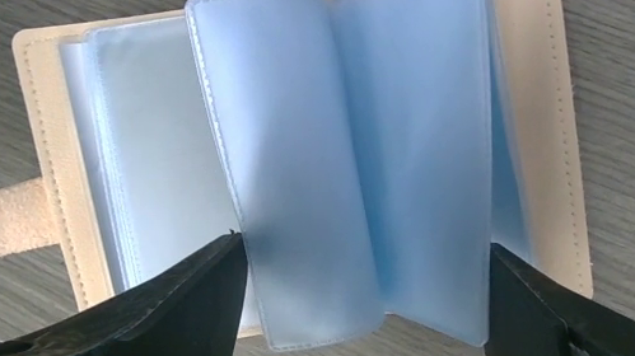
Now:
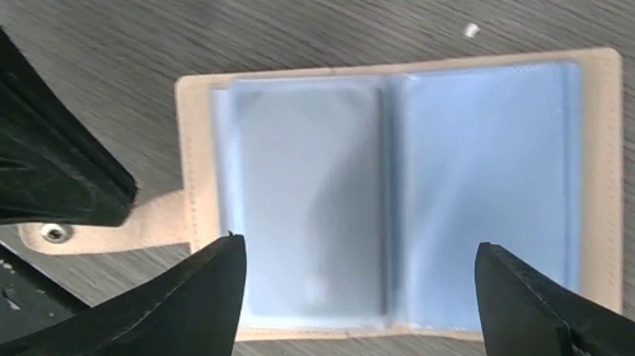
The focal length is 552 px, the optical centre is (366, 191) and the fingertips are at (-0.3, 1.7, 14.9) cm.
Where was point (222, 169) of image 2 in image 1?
[89, 146]
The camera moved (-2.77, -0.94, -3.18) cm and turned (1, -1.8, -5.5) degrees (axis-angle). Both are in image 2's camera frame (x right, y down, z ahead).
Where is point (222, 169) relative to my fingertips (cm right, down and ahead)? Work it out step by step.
In image 1: (89, 146)
Lens distortion: small
Without the rotation = (89, 146) rotated by (-1, 1.8, 5.5) degrees = (116, 131)
Disparity in x = 116 − 222 = -106 px
Pixels from centre = 116 − 366 = -250 px
Depth = (focal length × move right − pixels from centre × move ahead) / disparity = (552 × (-2.77) − (-250) × (-3.18)) / (-106) = (-1529.04 − 795) / (-106) = -2324.04 / (-106) = 21.9 cm
Right of the camera = (x − centre x) × depth / focal length = (222 − 366) × 21.9 / 552 = -5.7 cm
Down from the camera = (y − centre y) × depth / focal length = (169 − 191) × 21.9 / 552 = -0.9 cm
Offset = (right, down, depth) − fingertips = (-5.7, -0.9, 21.9) − (-0.3, 1.7, 14.9) = (-5.4, -2.6, 7.0) cm
Would closing now pinch that exact spot? no
